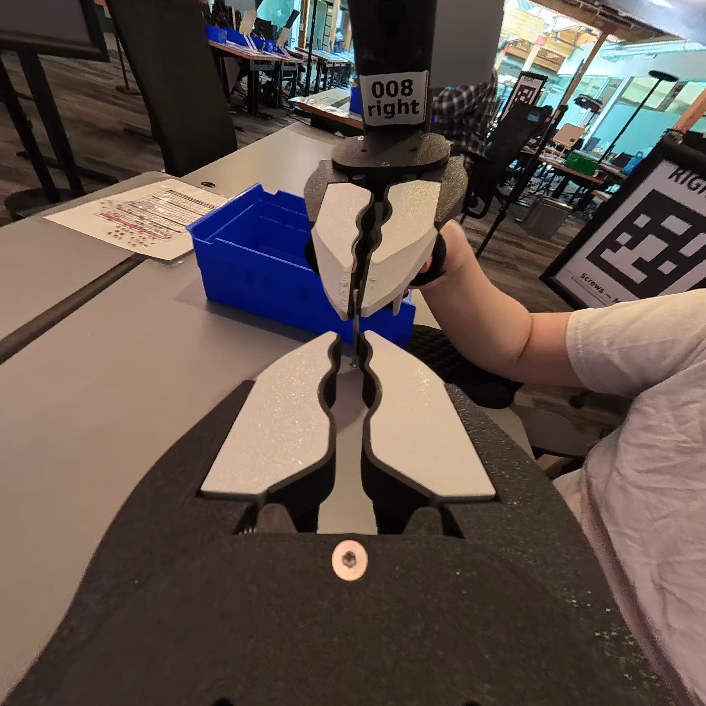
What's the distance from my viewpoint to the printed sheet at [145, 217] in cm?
51.2
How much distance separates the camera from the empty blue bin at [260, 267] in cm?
35.2
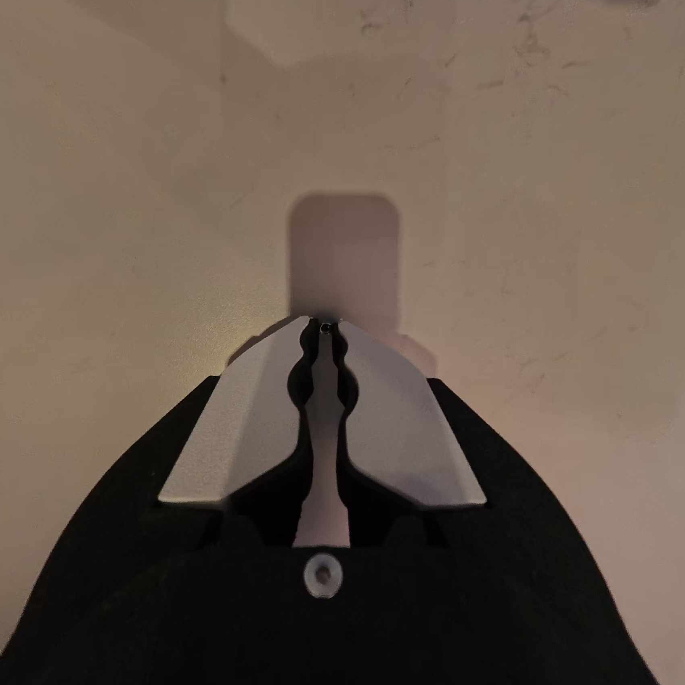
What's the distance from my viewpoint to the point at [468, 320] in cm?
15.5
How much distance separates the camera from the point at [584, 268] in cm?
16.1
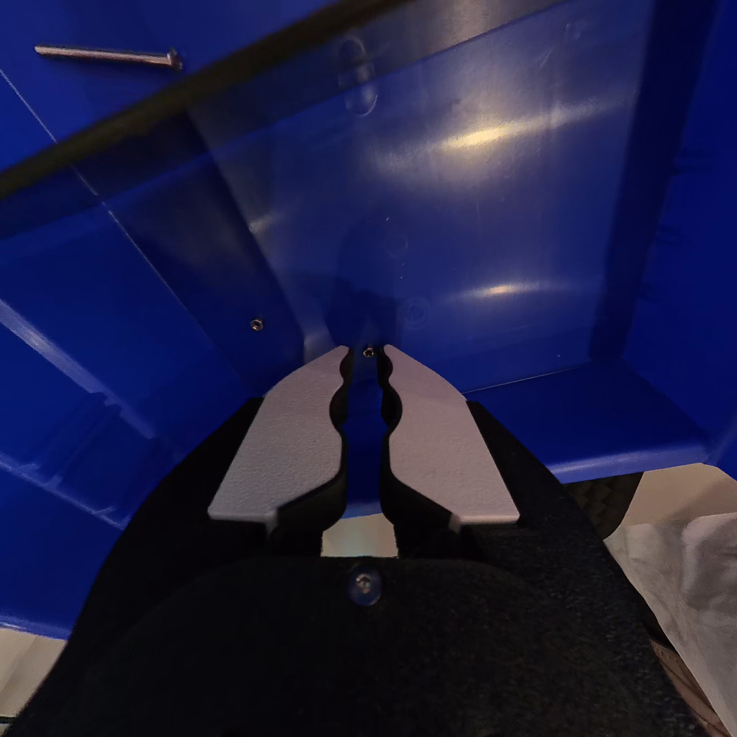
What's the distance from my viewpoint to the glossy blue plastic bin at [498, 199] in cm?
10.6
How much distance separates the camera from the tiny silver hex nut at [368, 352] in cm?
14.5
